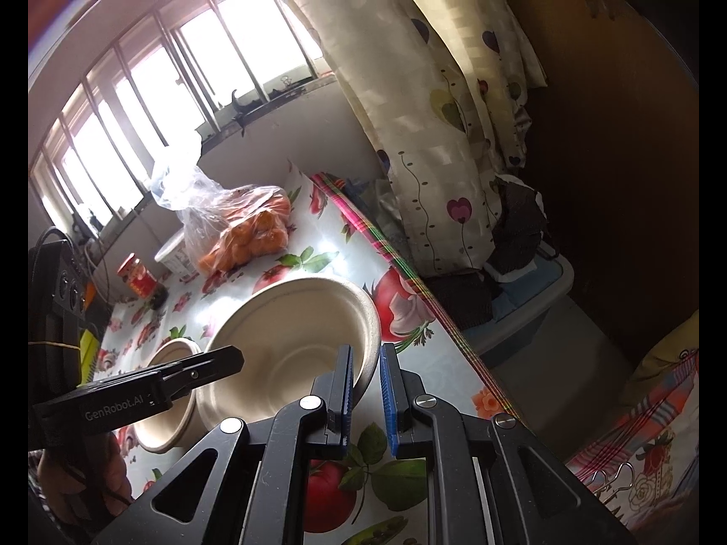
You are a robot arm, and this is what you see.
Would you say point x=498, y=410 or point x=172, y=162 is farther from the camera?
point x=172, y=162

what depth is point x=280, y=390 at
17.7cm

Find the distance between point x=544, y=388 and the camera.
65.9cm

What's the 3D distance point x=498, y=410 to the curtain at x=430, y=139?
35.8cm

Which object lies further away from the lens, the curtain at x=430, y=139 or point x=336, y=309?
the curtain at x=430, y=139

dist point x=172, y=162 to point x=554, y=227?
96.5cm

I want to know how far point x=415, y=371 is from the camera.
17.6cm

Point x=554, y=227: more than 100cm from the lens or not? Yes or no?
no

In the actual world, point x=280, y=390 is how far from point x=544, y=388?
87.1cm

